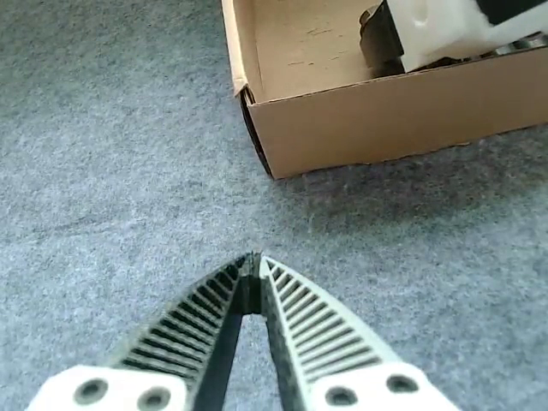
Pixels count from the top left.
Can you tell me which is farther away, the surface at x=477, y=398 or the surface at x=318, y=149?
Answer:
surface at x=318, y=149
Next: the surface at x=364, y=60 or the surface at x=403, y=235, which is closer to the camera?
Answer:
surface at x=403, y=235
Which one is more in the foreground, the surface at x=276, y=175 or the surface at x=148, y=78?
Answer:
surface at x=276, y=175
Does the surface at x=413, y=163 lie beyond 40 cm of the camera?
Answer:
No
